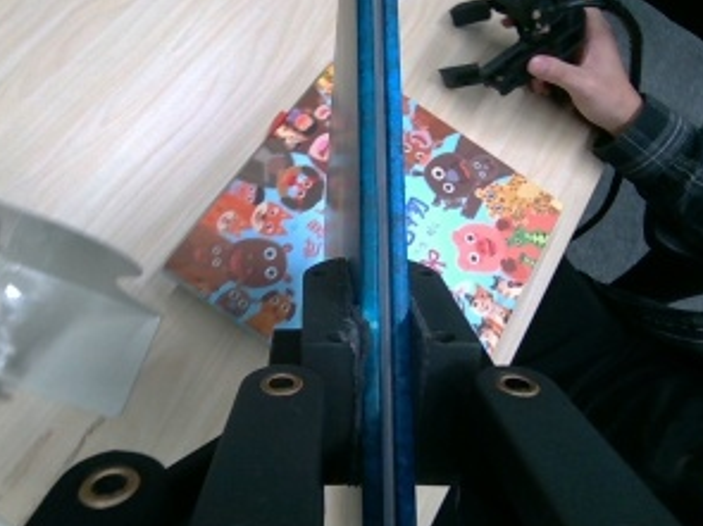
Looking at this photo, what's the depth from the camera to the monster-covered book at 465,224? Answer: Approximately 465 mm.
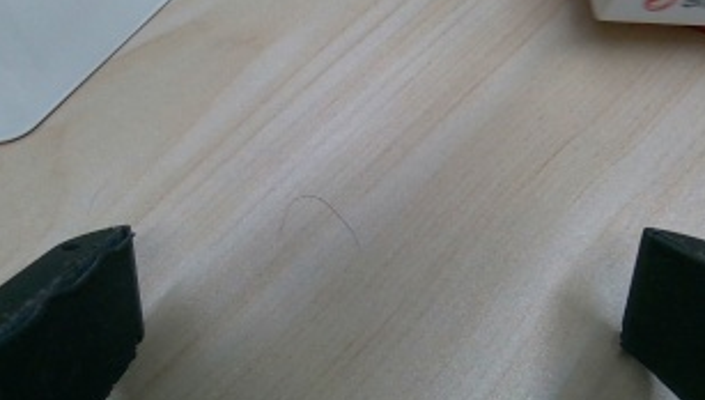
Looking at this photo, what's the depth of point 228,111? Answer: Approximately 121 mm.
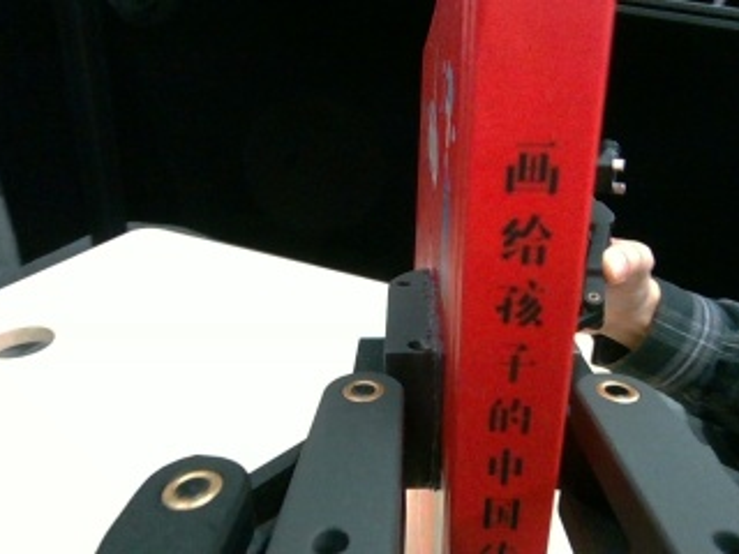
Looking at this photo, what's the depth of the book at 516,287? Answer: Approximately 54 mm.
